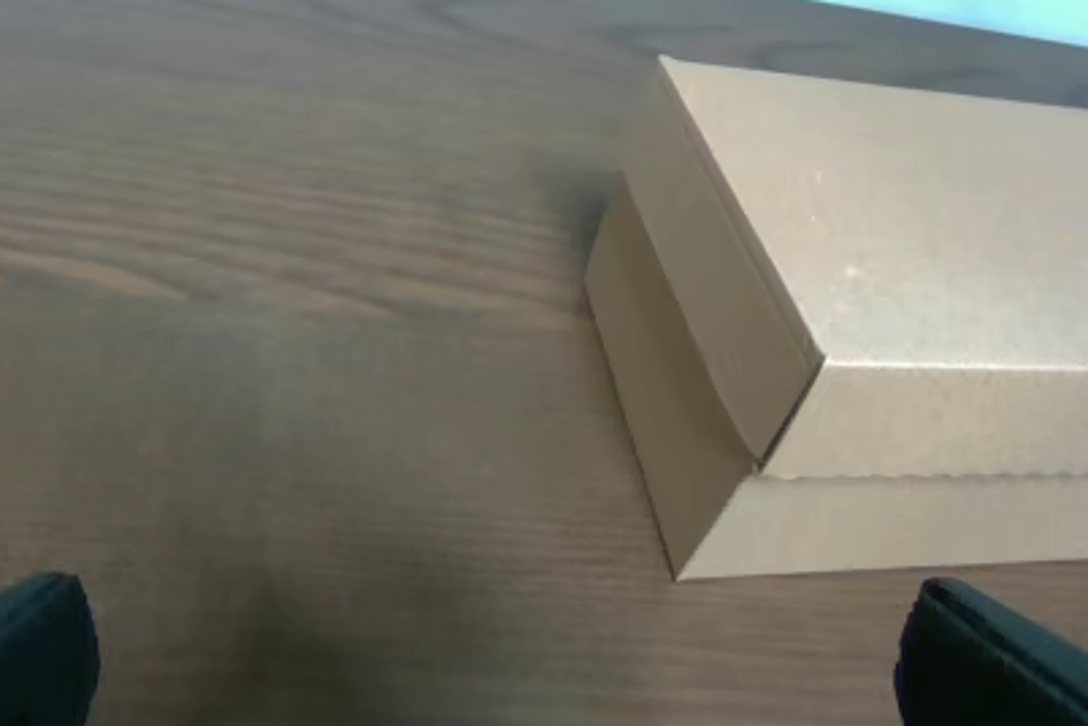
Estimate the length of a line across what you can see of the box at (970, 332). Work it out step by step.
Real span ≈ 15.7 cm
Edge pixels: (958, 97), (982, 562)
Apparent span = √((982 − 958)² + (562 − 97)²) = 466 px
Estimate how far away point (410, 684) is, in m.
0.23
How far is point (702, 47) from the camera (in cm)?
53.6
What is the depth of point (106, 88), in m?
0.39
